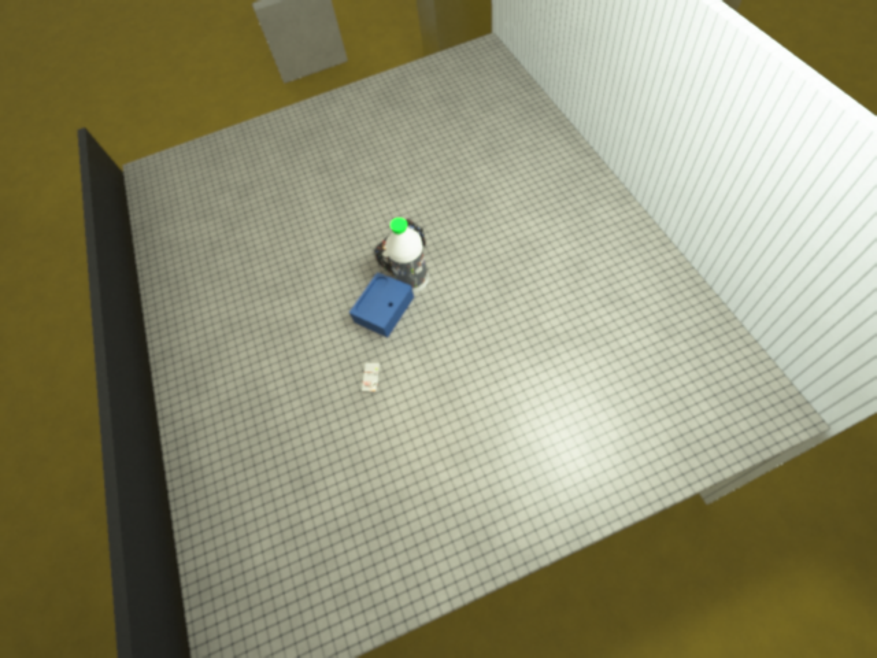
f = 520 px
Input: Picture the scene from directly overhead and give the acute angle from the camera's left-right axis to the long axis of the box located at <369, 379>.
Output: 86°
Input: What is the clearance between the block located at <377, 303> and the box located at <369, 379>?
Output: 6.1 centimetres
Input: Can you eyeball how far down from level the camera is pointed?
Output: 60°
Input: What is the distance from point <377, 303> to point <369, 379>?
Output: 15.6 centimetres
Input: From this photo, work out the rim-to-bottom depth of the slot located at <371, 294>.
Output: 0.7 centimetres
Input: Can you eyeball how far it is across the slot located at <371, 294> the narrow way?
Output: 3.0 centimetres
